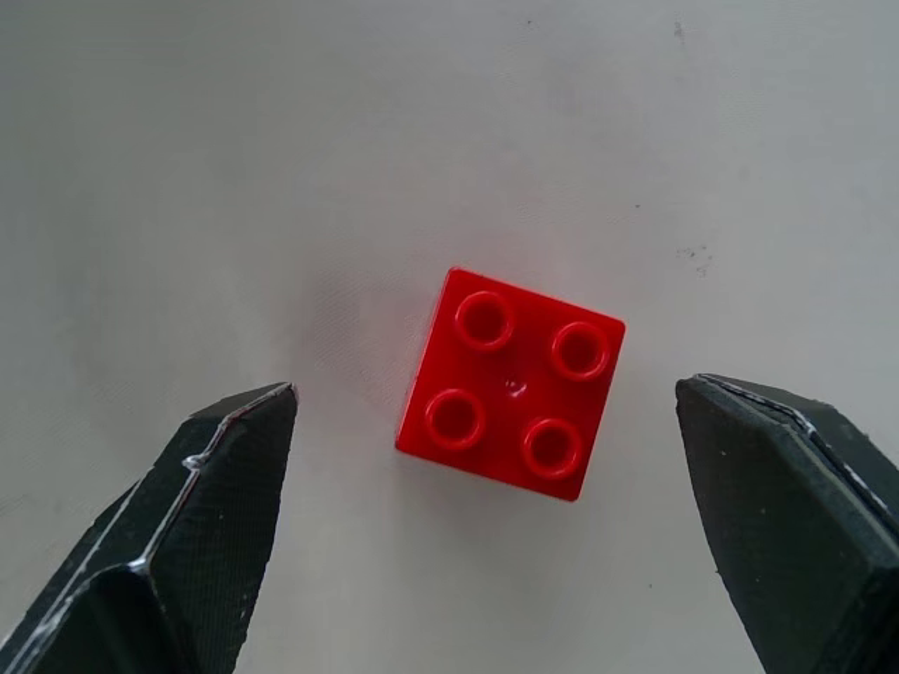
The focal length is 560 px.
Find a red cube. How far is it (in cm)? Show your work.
Pixel: (512, 382)
Opposite edges: (421, 358), (603, 411)
Size in pixels = √((603 - 421)² + (411 - 358)²) = 190 px
Physical size ≈ 3.4 cm
Distance = focal length × physical size / size in pixels = 560 × 3.4 / 190 = 10.0 cm
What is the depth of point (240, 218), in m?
0.116
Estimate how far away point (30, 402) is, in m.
0.109
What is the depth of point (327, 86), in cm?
12.1
